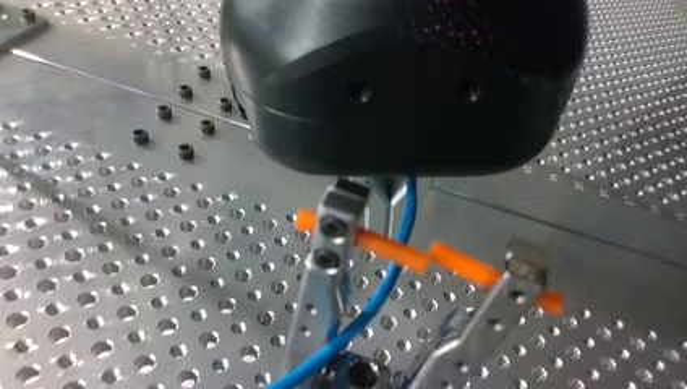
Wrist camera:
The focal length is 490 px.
Q1. Say the depth of the spot at column 125, row 54. No need to be exact. Reply in plain English.
A1. 0.38 m or so.

Q2. Say the depth of the spot at column 511, row 193. No need to be exact. Reply in plain English.
A2. 0.36 m or so.

Q3. Say the depth of the spot at column 93, row 286. No need to be exact. Reply in plain English.
A3. 0.24 m or so.

